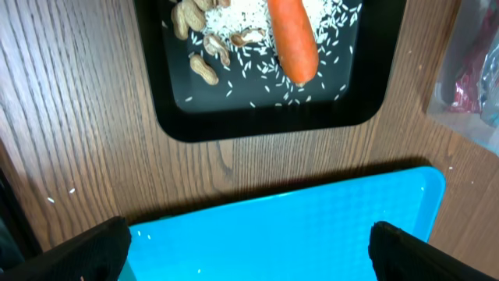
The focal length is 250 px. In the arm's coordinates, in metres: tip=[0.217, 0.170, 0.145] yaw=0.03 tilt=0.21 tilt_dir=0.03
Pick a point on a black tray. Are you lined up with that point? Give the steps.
Black tray: at (219, 117)
Where the gripper would land: (214, 106)
Error right in the image ≈ 0.004 m
Error up in the image ≈ -0.009 m
Image right, in the arm's axes = (cos(yaw), sin(yaw)) = (cos(0.03), sin(0.03)) = (1.000, 0.030)
Image up, in the arm's axes = (-sin(yaw), cos(yaw)) = (-0.030, 1.000)
Move = error right · image right + error up · image up = 0.004 · (1.000, 0.030) + (-0.009) · (-0.030, 1.000) = (0.004, -0.009) m
Target = tip + move = (0.217, 0.170) + (0.004, -0.009) = (0.221, 0.161) m
Distance to move = √(0.004² + (-0.009)²) = 0.010 m
Lined up (within 0.02 m)? 0.010 < 0.02, so yes
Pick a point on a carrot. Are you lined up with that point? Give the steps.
Carrot: at (293, 32)
Where the gripper would land: (214, 106)
Error right in the image ≈ 0.059 m
Error up in the image ≈ 0.063 m
Image right, in the arm's axes = (cos(yaw), sin(yaw)) = (cos(0.03), sin(0.03)) = (1.000, 0.030)
Image up, in the arm's axes = (-sin(yaw), cos(yaw)) = (-0.030, 1.000)
Move = error right · image right + error up · image up = 0.059 · (1.000, 0.030) + 0.063 · (-0.030, 1.000) = (0.057, 0.065) m
Target = tip + move = (0.217, 0.170) + (0.057, 0.065) = (0.274, 0.235) m
Distance to move = √(0.057² + 0.065²) = 0.086 m
Lined up (within 0.02 m)? 0.086 ≥ 0.02, so no
